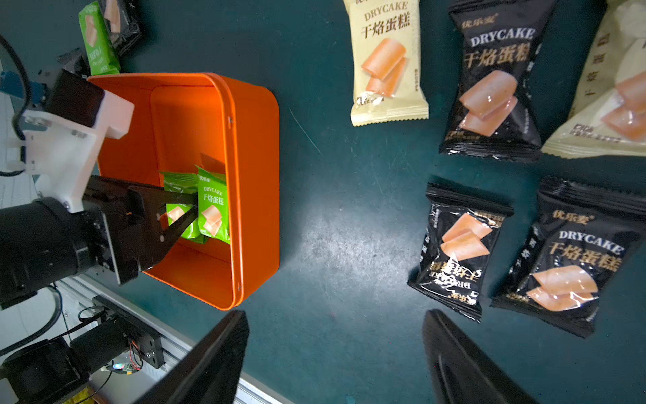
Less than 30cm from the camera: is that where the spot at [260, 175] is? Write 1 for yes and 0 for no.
1
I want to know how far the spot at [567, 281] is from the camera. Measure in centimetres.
approximately 13.5cm
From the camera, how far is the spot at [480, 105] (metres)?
approximately 0.130m
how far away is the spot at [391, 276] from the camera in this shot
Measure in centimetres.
approximately 19.8cm
